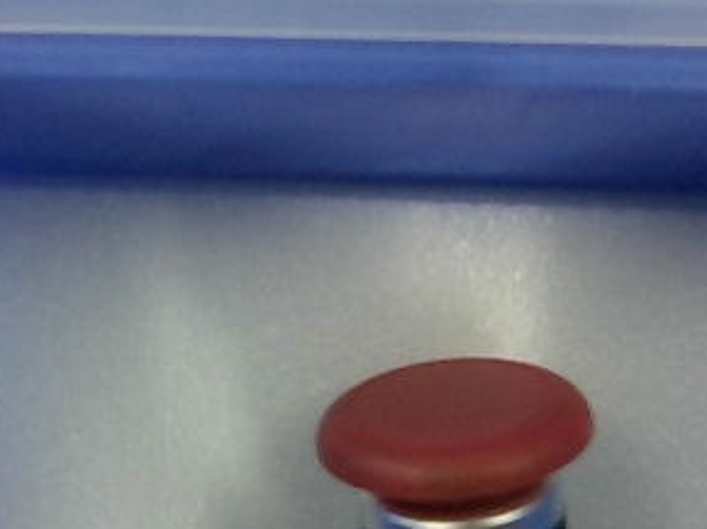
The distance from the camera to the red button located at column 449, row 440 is 15.8 cm.
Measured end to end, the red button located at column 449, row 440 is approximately 4.0 cm.
